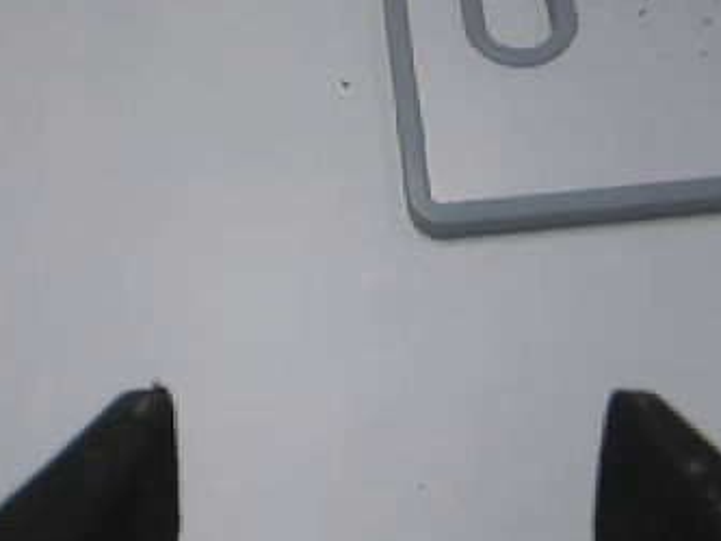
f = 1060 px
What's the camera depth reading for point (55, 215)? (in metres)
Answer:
0.358
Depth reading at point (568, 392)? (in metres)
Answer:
0.330
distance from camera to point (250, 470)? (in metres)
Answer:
0.325
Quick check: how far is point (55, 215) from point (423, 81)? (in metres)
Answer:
0.134
